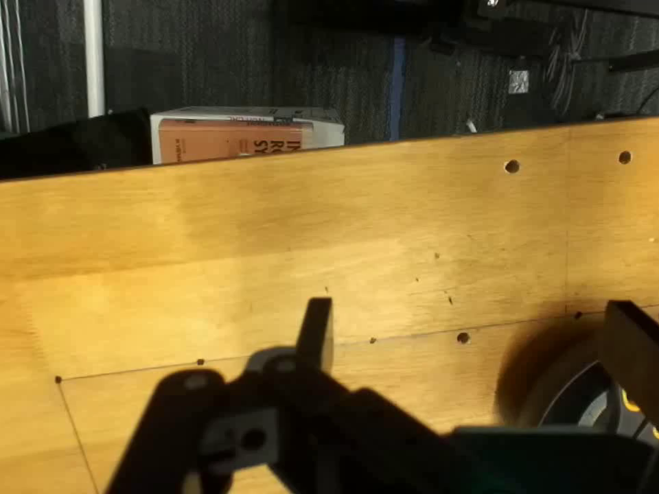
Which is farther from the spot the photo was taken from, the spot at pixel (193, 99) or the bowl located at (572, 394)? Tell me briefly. My answer is the spot at pixel (193, 99).
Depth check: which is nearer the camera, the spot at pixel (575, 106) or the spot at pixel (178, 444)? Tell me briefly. The spot at pixel (178, 444) is in front.
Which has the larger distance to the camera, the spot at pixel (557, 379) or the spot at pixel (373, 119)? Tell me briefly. Probably the spot at pixel (373, 119).
